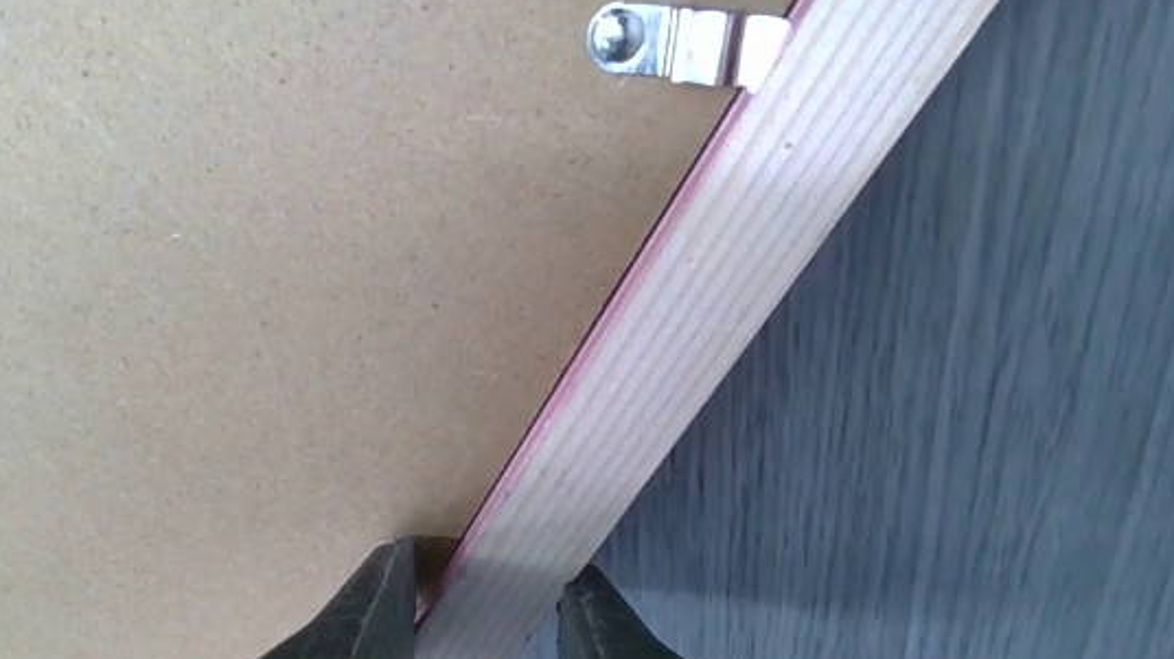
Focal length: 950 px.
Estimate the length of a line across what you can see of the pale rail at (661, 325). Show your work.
Actual span ≈ 1.7 cm
Opposite edges: (615, 291), (726, 373)
Span in pixels = √((726 - 615)² + (373 - 291)²) = 138 px
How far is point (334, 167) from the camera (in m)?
0.128
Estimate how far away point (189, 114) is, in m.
0.127
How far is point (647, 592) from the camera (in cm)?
15.7
